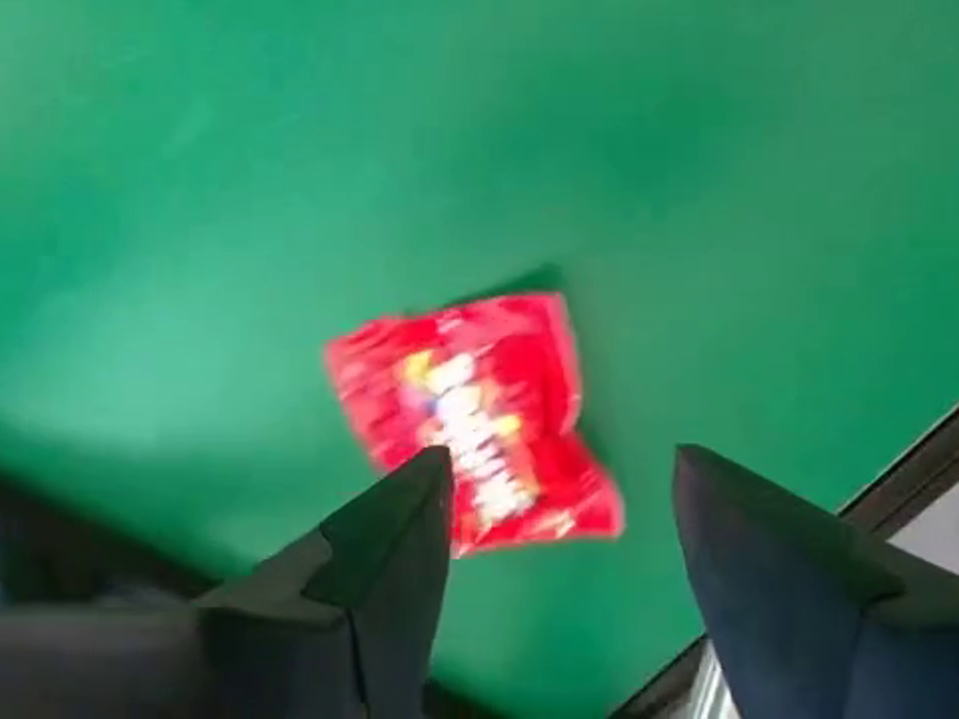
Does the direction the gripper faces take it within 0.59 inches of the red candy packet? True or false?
false

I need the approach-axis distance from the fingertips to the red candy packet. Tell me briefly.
The red candy packet is 3.0 inches ahead.

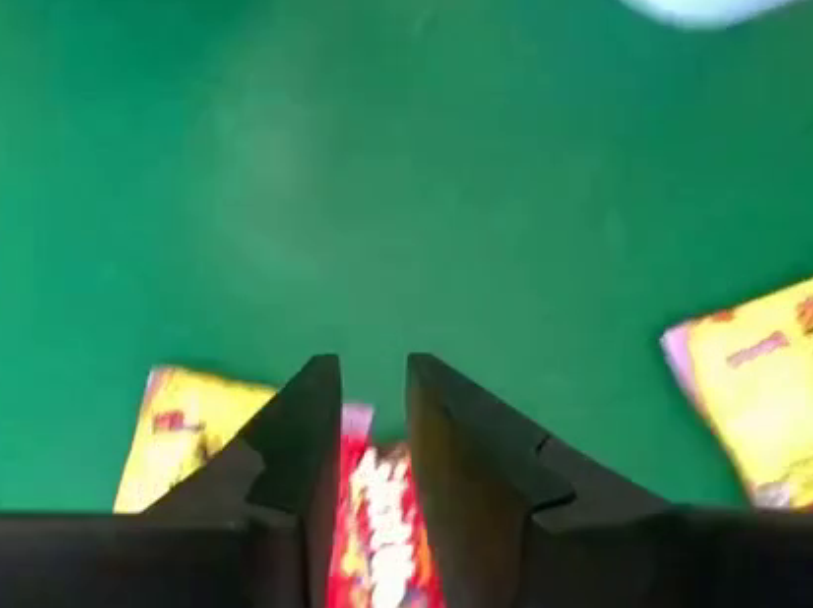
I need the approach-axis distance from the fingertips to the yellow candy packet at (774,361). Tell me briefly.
The yellow candy packet at (774,361) is 4.2 inches ahead.

